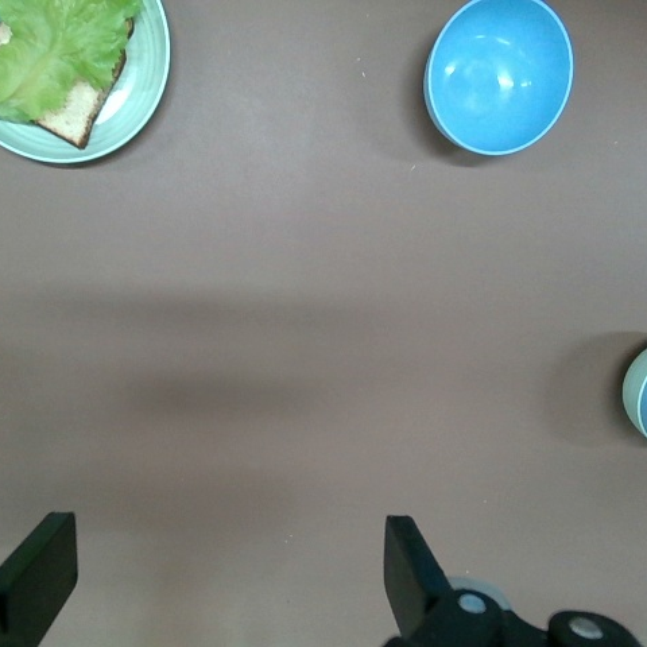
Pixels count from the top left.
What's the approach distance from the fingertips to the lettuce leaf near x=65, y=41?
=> 29.8 cm
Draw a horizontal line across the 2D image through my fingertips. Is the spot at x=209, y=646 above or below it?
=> below
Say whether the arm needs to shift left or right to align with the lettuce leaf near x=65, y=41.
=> left
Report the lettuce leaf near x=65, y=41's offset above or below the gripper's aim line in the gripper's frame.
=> 28.0 cm up
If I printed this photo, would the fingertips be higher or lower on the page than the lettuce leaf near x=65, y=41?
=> lower
